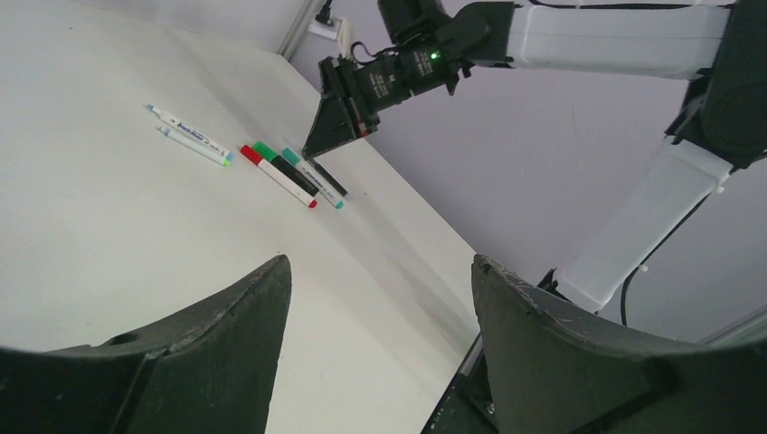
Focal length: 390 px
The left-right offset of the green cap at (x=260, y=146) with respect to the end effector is 166 mm to the left.
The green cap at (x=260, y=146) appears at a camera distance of 522 mm.
